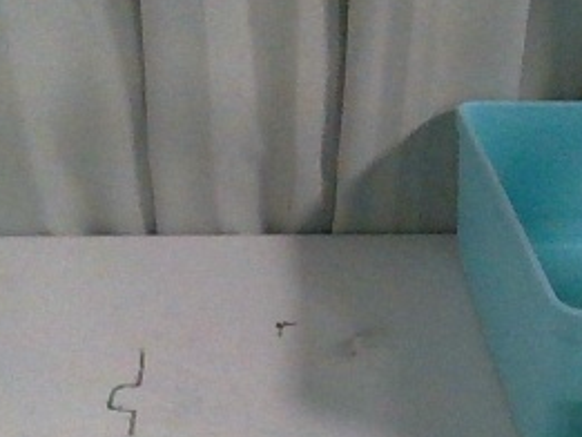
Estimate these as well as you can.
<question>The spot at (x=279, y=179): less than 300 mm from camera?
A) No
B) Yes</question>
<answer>A</answer>
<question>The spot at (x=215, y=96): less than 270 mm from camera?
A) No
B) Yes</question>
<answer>A</answer>
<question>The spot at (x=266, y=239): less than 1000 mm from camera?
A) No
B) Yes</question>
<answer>B</answer>
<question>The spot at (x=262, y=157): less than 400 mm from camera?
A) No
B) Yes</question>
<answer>A</answer>
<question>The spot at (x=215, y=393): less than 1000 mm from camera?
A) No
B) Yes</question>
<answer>B</answer>
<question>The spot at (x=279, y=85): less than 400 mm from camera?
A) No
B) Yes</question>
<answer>A</answer>
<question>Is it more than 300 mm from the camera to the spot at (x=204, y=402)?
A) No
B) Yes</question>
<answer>B</answer>
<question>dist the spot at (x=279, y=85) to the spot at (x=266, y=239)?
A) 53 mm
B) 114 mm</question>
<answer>B</answer>
